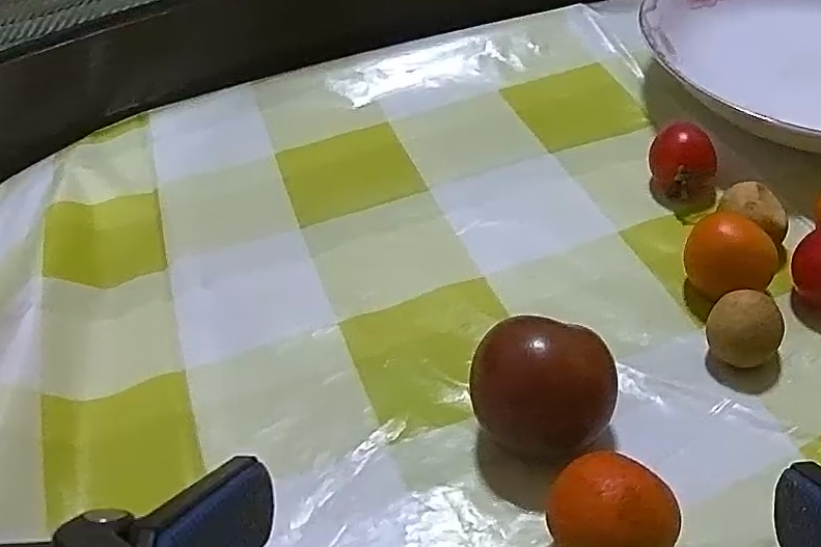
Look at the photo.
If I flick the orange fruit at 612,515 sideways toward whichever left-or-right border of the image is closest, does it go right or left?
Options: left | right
right
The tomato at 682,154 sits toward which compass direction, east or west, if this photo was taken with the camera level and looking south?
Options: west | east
west
